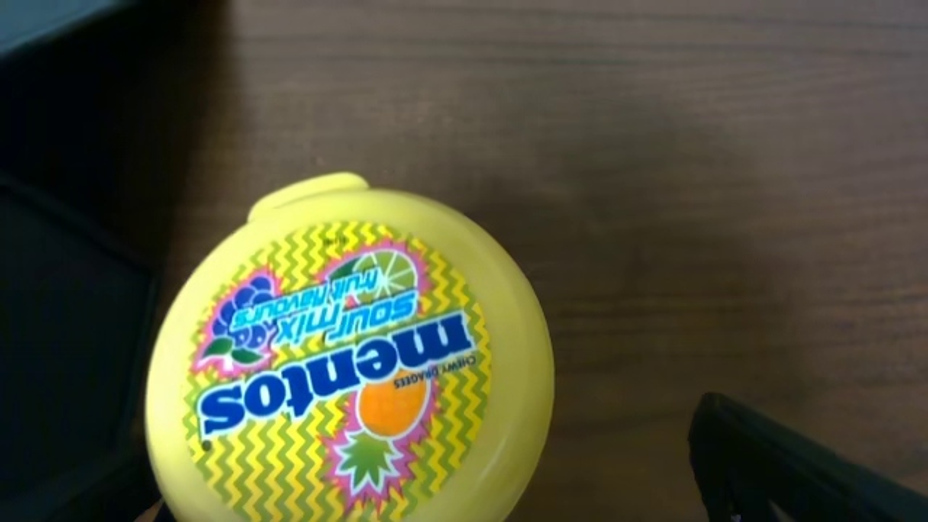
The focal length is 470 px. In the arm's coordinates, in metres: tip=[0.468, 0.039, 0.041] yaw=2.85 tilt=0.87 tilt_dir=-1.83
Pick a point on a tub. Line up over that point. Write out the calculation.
Tub: pixel (357, 377)
Spot straight below the gripper: (458, 431)
Error right in the image ≈ -0.011 m
Error up in the image ≈ 0.002 m
Image right, in the arm's axes = (cos(yaw), sin(yaw)) = (cos(2.85), sin(2.85)) = (-0.958, 0.287)
Image up, in the arm's axes = (-sin(yaw), cos(yaw)) = (-0.287, -0.958)
Move = error right · image right + error up · image up = -0.011 · (-0.958, 0.287) + 0.002 · (-0.287, -0.958) = (0.010, -0.005) m
Target = tip + move = (0.468, 0.039) + (0.010, -0.005) = (0.478, 0.034) m
Length of the move = √(0.010² + (-0.005)²) = 0.011 m
Lined up already (within 0.02 m)? 0.011 < 0.02, so yes
